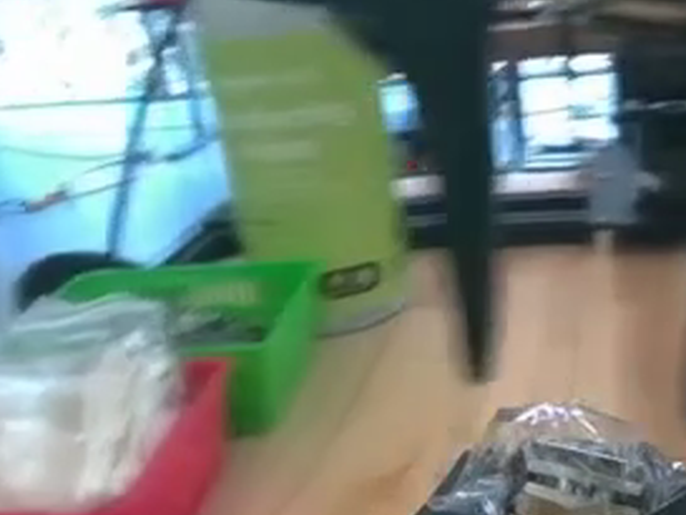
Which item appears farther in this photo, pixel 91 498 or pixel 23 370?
pixel 23 370

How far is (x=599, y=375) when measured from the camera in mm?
426

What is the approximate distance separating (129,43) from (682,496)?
4.948 metres

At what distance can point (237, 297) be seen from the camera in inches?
20.15

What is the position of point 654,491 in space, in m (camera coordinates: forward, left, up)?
(0.084, -0.034, -0.026)

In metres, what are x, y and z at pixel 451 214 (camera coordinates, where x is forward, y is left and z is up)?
(0.152, -0.020, 0.008)

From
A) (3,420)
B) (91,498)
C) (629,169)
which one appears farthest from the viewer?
(629,169)

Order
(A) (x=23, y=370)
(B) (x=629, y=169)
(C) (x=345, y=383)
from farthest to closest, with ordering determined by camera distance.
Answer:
(B) (x=629, y=169) → (C) (x=345, y=383) → (A) (x=23, y=370)

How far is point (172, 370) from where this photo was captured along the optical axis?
13.83 inches

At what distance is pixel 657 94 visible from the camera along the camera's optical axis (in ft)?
1.773

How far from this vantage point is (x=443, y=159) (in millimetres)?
150

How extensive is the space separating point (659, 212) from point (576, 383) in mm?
211

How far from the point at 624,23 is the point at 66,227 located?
12.940 feet

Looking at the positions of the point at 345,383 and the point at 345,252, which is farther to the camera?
the point at 345,252

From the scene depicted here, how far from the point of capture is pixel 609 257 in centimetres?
57.5

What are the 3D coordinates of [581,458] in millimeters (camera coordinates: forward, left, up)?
(94, -29, -24)

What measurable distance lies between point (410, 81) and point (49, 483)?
22.5 centimetres

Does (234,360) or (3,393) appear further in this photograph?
(234,360)

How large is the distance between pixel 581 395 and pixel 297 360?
0.160m

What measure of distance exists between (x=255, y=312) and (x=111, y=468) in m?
0.208

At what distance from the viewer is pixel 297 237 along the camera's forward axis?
1.661 ft

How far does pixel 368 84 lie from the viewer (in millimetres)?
487

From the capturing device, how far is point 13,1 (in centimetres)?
473.0
